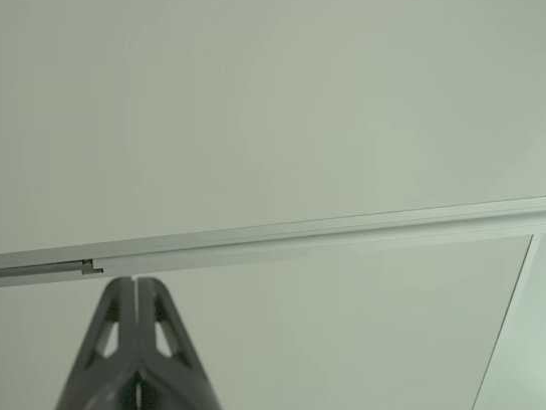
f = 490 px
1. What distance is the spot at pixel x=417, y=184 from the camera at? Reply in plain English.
The z-distance from the camera to the spot at pixel x=417, y=184 is 64.3 cm.
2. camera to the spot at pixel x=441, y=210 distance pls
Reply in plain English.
In camera coordinates, the spot at pixel x=441, y=210 has a depth of 67.4 cm.
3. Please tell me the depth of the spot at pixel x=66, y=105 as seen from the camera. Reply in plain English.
The spot at pixel x=66, y=105 is at a depth of 52.9 cm.
